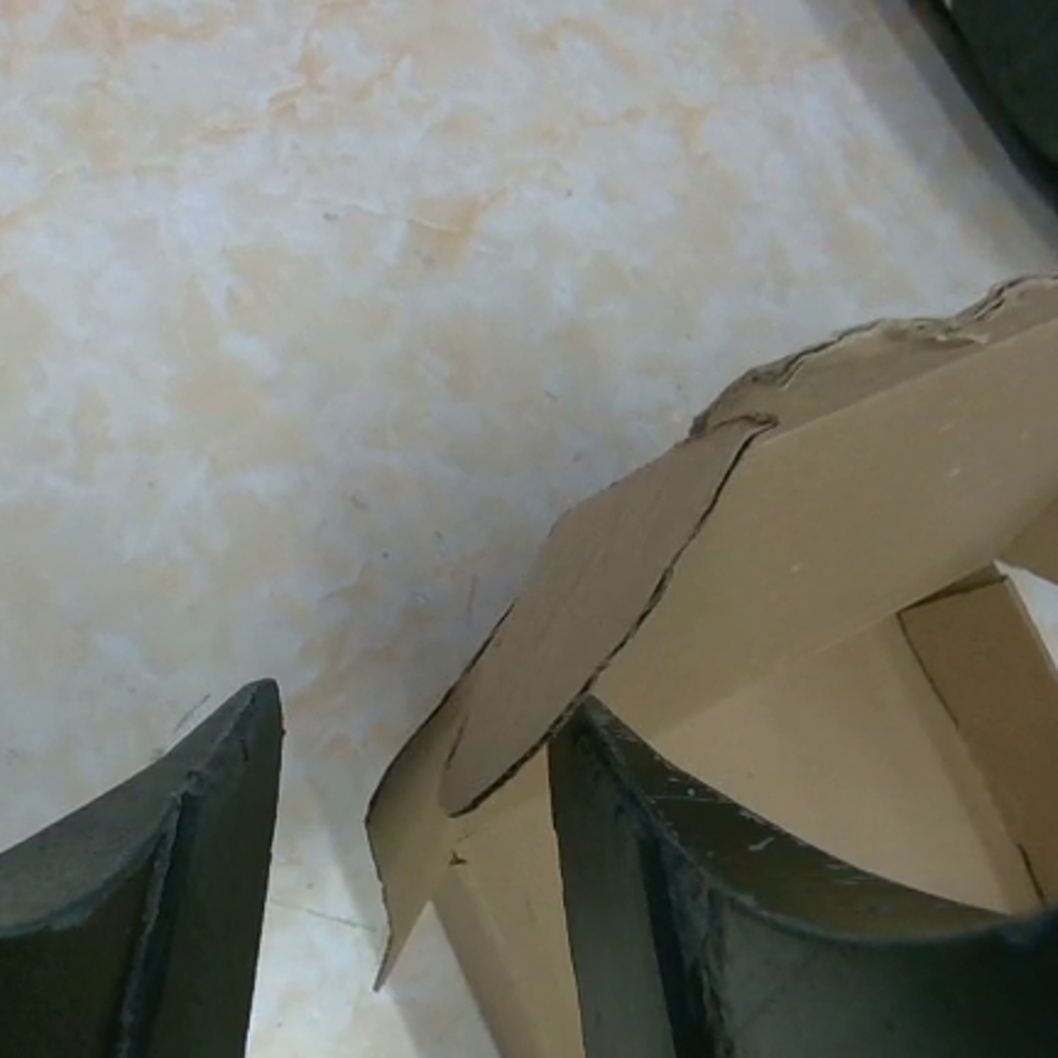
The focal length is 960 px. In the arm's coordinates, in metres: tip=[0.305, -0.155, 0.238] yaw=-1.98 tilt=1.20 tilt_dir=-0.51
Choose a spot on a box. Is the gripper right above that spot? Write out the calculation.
Box: at (936, 446)
Where the gripper would land: (289, 823)
Offset right in the picture ≈ 0.126 m
Offset up in the picture ≈ 0.071 m
Picture right, in the arm's axes = (cos(yaw), sin(yaw)) = (cos(-1.98), sin(-1.98)) = (-0.398, -0.917)
Picture up, in the arm's axes = (-sin(yaw), cos(yaw)) = (0.917, -0.398)
Move = offset right × picture right + offset up × picture up = 0.126 × (-0.398, -0.917) + 0.071 × (0.917, -0.398) = (0.015, -0.144) m
Goal = tip + move = (0.305, -0.155) + (0.015, -0.144) = (0.320, -0.299) m
Length of the move = √(0.015² + (-0.144)²) = 0.145 m
Lined up (within 0.02 m)? 0.145 ≥ 0.02, so no
